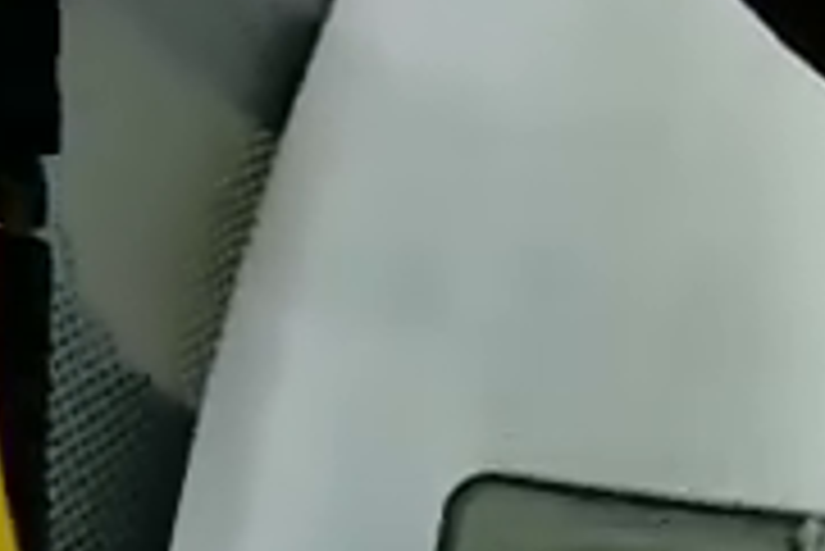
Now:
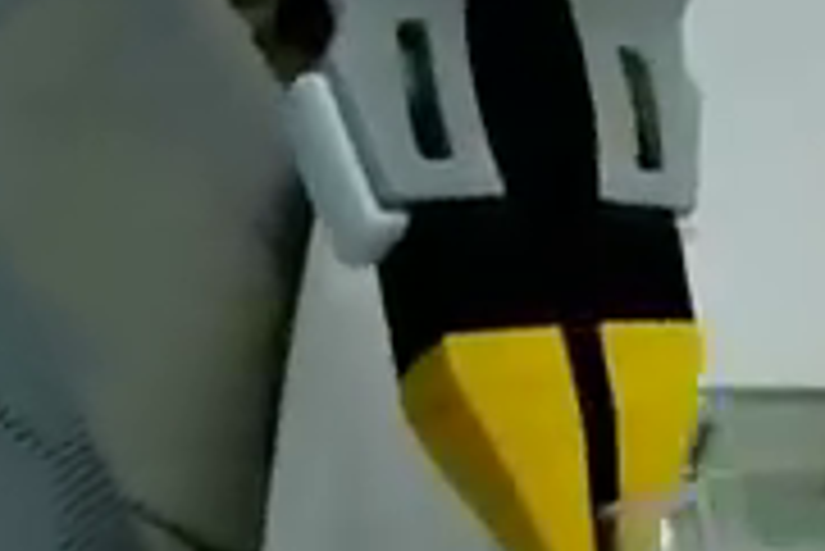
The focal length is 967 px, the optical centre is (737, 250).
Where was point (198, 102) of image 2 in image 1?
out of view
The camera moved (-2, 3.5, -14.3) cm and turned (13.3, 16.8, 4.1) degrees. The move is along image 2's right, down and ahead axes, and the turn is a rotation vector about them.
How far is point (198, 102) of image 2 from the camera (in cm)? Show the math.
Same point in image 1: out of view, so can't triangulate
Depth by eye ≈ 29.3 cm
